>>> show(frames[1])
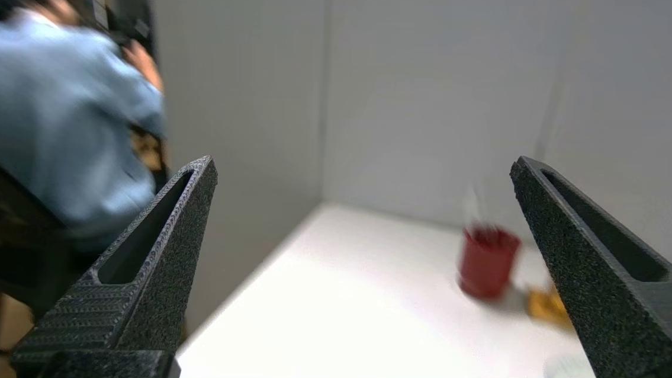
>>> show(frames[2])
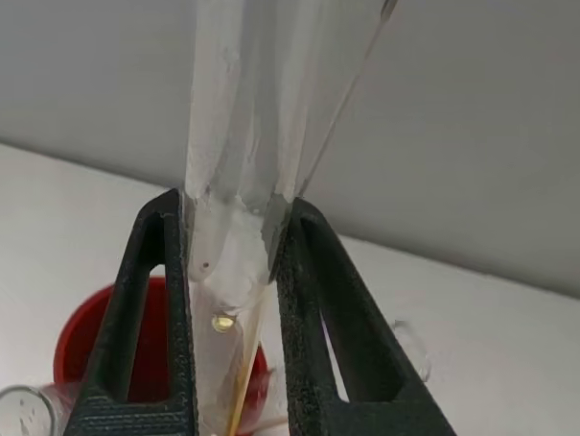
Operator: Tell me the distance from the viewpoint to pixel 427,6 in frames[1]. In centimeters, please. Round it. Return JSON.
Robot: {"result_cm": 63}
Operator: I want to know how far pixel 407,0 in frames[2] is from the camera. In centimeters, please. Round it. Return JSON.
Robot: {"result_cm": 31}
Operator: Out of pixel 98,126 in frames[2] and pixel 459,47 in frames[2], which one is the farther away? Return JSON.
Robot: {"result": "pixel 98,126 in frames[2]"}
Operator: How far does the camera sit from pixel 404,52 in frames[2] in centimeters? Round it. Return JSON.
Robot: {"result_cm": 33}
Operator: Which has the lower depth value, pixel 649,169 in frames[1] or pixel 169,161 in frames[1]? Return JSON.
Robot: {"result": "pixel 649,169 in frames[1]"}
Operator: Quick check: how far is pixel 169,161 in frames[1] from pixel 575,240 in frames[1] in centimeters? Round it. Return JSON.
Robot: {"result_cm": 103}
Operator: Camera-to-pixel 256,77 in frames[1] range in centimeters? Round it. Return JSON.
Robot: {"result_cm": 80}
